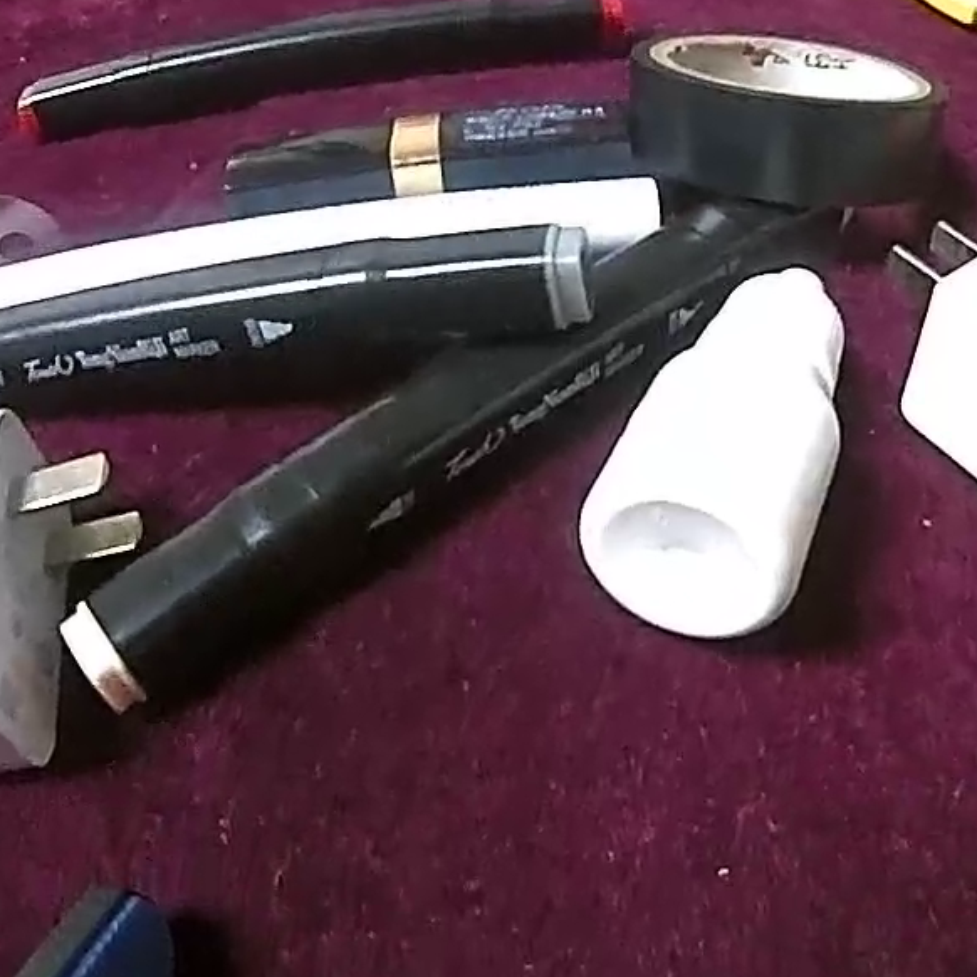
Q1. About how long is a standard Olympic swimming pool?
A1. 50 metres

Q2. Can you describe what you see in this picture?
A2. Several dark pens, a roll of black tape, a white bottle-shaped object and some items with plug prongs are scattered on a dark purple-red cloth.

Q3. width of the white bottle at (726,484)? (in mm)
A3. 26 mm

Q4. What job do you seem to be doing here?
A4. Probably sorting or picking up clutter

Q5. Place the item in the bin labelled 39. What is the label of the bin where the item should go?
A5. The item should go in the bin labelled 39.

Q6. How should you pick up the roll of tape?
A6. Grip it gently across its outer sides and lift it straight up so what lies under it doesn't roll.

